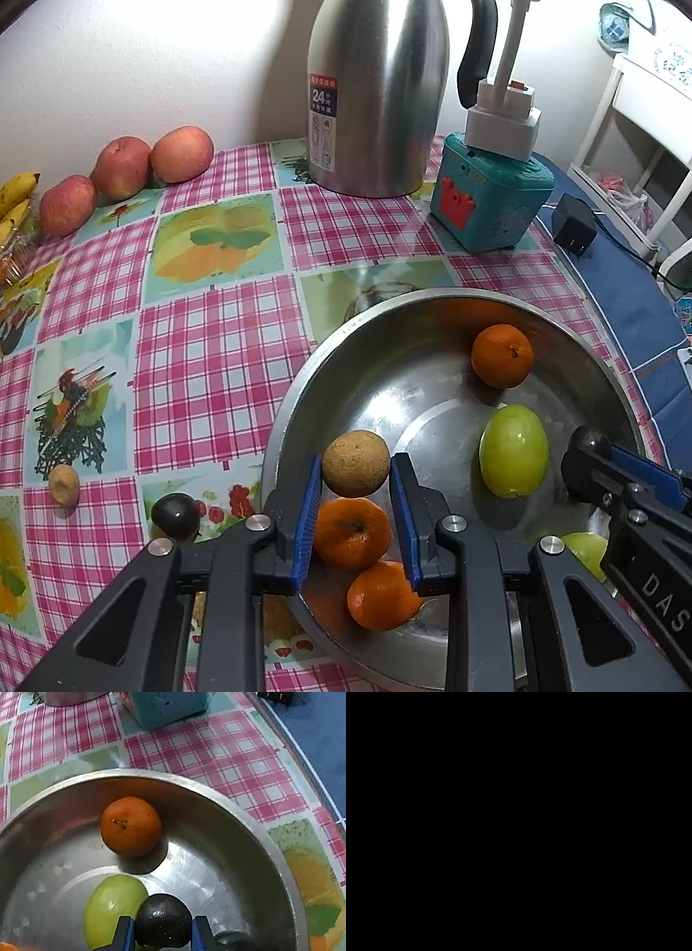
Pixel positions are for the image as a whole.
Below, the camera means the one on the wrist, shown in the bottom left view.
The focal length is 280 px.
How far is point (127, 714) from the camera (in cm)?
25.8
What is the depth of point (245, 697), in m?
0.25
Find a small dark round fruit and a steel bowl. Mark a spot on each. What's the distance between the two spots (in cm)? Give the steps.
Small dark round fruit: at (163, 920), depth: about 11.6 cm
Steel bowl: at (252, 831), depth: about 15.6 cm
Difference across the image: about 6.6 cm
Depth difference = 15.6 - 11.6 = 4.0 cm
Total distance = sqrt(difference across the image^2 + depth difference^2) = sqrt(6.6^2 + 4.0^2) = 7.7 cm
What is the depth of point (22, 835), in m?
0.19
